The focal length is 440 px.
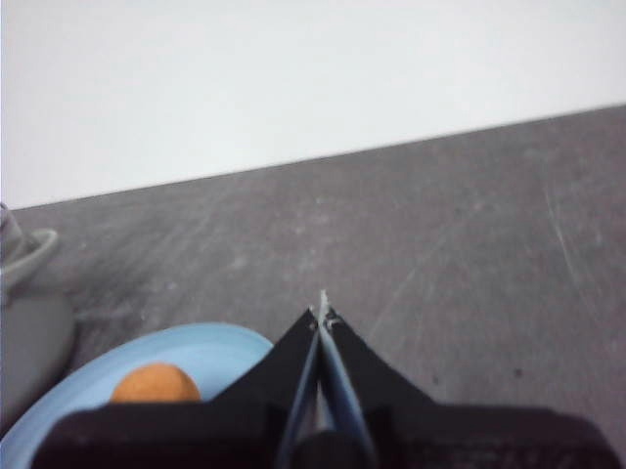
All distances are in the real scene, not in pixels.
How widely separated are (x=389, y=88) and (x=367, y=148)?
0.10 metres

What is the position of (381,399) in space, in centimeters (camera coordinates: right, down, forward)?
(1.1, 3.0, 8.0)

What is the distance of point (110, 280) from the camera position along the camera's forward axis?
52.7cm

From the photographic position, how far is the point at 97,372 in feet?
1.14

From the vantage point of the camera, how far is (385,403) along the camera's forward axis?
0.260 feet

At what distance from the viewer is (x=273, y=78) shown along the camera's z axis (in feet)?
2.39

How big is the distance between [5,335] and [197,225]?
32.4cm

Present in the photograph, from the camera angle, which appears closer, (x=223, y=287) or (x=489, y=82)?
(x=223, y=287)

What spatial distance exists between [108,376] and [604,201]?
1.600 ft

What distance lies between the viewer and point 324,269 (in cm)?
45.1

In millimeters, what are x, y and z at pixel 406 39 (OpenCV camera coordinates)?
(131, -298, 680)

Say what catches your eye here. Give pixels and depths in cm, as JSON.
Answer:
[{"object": "potato", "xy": [156, 385], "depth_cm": 26.5}, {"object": "plate", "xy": [195, 356], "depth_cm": 35.7}]

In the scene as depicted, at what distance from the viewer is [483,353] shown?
310 mm

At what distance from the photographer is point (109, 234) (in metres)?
0.66

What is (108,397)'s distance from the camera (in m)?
0.34

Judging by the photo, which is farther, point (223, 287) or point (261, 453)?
point (223, 287)

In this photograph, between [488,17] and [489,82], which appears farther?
[489,82]

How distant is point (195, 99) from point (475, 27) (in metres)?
0.46
